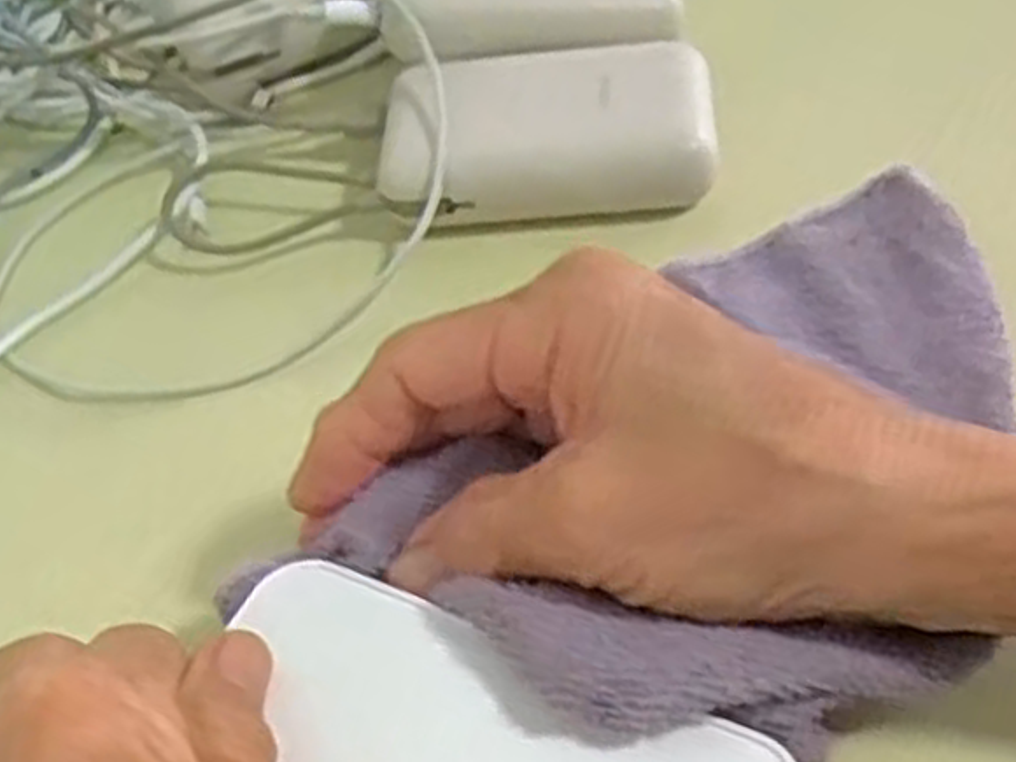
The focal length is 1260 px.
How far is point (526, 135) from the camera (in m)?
0.378
